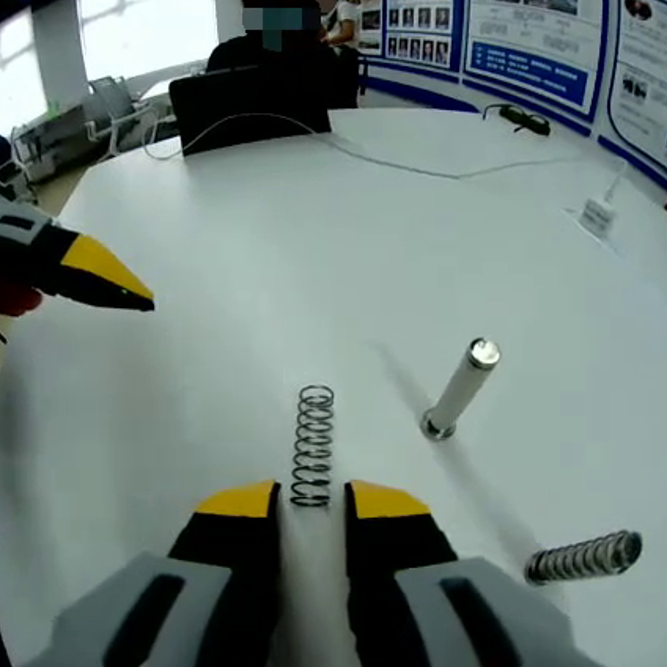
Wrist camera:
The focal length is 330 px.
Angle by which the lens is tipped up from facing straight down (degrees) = 40
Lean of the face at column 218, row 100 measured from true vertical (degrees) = 16
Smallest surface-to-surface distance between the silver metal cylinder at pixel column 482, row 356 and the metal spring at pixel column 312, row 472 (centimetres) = 4.0
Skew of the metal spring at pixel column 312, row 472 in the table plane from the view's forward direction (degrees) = 2
